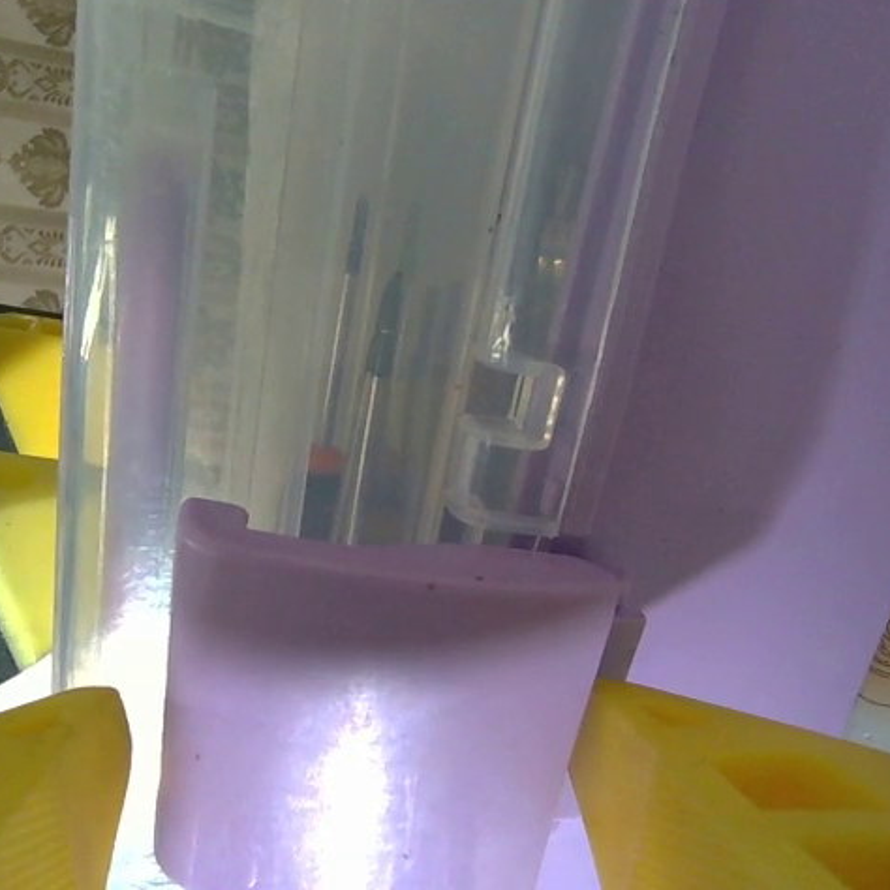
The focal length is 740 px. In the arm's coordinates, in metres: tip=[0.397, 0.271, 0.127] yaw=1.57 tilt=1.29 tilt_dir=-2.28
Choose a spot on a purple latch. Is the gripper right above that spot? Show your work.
Purple latch: at (382, 705)
Where the gripper would land: (350, 718)
Error right in the image ≈ 0.015 m
Error up in the image ≈ 0.003 m
Image right, in the arm's axes = (cos(yaw), sin(yaw)) = (cos(1.57), sin(1.57)) = (0.001, 1.000)
Image up, in the arm's axes = (-sin(yaw), cos(yaw)) = (-1.000, 0.001)
Move = error right * image right + error up * image up = 0.015 * (0.001, 1.000) + 0.003 * (-1.000, 0.001) = (-0.003, 0.015) m
Goal = tip + move = (0.397, 0.271) + (-0.003, 0.015) = (0.394, 0.286) m
Distance to move = sqrt((-0.003)^2 + 0.015^2) = 0.015 m
Lined up (within 0.02 m)? 0.015 < 0.02, so yes
